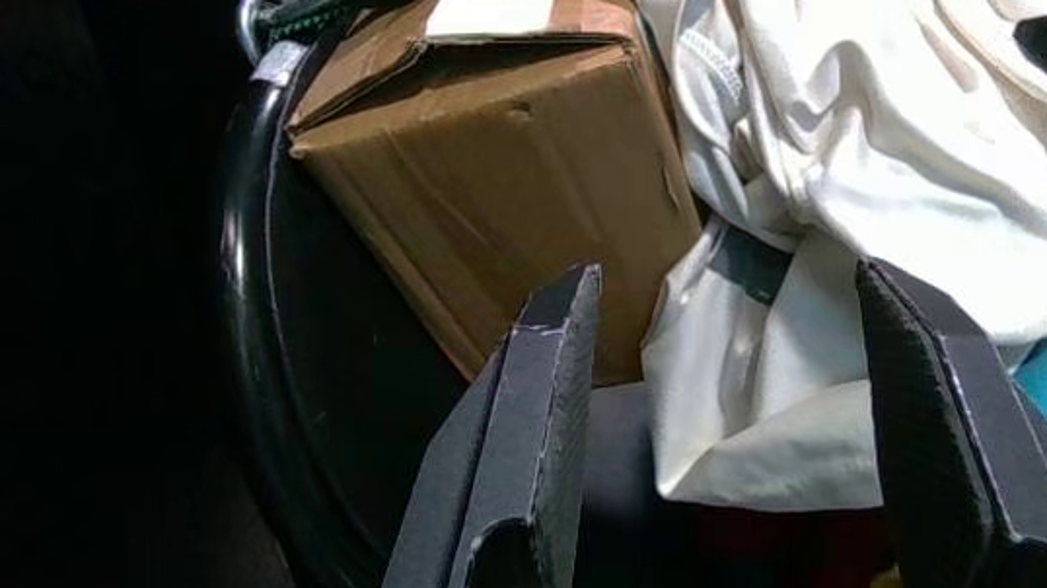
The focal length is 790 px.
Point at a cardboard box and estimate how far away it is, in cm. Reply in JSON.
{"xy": [489, 143], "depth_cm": 22.7}
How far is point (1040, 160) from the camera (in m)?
0.205
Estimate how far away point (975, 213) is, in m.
0.204
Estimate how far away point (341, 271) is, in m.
0.252
